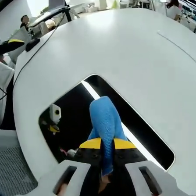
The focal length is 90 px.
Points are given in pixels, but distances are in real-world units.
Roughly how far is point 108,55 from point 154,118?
0.565 ft

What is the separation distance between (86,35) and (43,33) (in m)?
1.914

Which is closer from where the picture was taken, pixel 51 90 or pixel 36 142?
pixel 36 142

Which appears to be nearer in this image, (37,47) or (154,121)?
(154,121)

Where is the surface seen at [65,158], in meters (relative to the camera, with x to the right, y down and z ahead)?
(-0.056, 0.099, 0.123)

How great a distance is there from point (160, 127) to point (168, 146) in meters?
0.040

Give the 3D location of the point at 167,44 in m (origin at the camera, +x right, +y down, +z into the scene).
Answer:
(0.233, -0.181, 0.208)

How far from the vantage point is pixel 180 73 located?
0.516 feet

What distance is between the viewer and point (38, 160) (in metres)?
0.127

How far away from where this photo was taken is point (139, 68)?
0.580ft

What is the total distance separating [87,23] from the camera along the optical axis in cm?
33.6

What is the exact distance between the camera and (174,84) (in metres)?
0.150

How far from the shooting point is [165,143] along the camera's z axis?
0.108m

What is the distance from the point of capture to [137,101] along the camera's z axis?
149 millimetres

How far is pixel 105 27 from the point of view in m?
0.285

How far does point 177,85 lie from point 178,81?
1.5cm

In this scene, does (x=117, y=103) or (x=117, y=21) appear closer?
(x=117, y=103)
